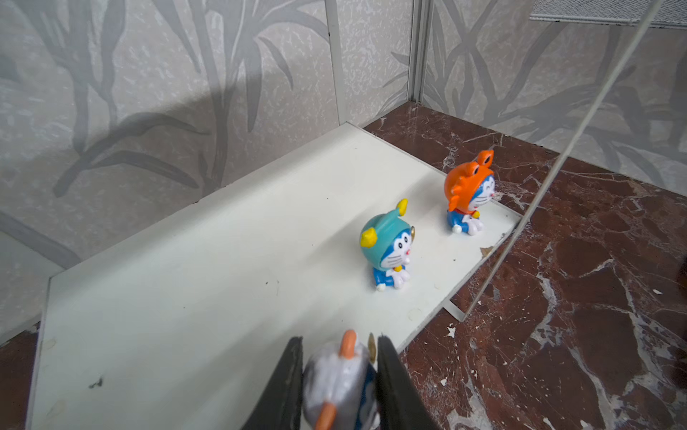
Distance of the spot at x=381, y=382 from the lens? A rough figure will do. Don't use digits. eight centimetres
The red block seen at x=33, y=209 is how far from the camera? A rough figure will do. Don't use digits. not in this picture
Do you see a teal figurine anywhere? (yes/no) yes
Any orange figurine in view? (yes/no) yes
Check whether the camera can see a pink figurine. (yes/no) no
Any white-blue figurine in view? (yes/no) yes
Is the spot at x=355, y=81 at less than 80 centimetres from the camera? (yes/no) yes
